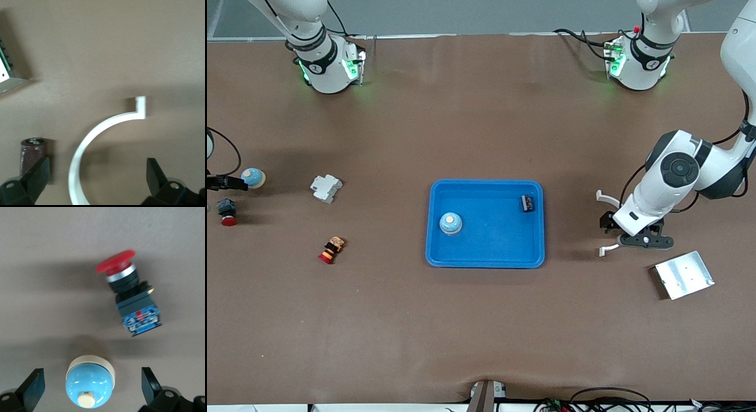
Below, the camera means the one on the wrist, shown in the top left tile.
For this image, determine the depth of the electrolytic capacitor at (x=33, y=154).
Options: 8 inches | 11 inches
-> 8 inches
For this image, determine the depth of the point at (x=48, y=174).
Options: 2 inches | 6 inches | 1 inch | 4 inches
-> 6 inches
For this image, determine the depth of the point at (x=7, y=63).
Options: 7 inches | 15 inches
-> 7 inches
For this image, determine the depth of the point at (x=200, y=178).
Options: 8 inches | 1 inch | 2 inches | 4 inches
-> 8 inches
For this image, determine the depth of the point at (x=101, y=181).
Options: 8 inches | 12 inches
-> 8 inches
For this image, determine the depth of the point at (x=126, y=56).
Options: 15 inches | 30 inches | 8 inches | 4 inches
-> 8 inches
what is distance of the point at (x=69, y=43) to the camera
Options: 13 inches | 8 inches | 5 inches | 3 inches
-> 8 inches
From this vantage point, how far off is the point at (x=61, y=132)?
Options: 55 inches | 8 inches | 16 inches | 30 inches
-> 8 inches
